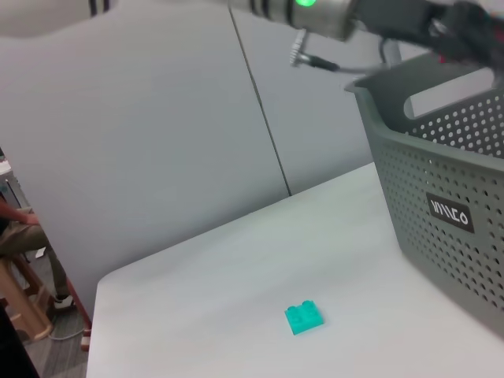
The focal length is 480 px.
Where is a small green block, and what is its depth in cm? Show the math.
Location: (305, 316)
Endpoints: (289, 322), (318, 310)
Size in the image = √((318 - 289)² + (322 - 310)²) = 31 px
Real size ≈ 3.1 cm
Depth = focal length × real size / size in the image = 480 × 3.1 / 31 = 48.0 cm
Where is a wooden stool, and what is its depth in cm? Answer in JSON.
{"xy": [30, 319], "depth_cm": 246.1}
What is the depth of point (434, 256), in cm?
42.7
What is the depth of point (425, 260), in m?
0.452
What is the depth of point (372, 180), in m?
0.780
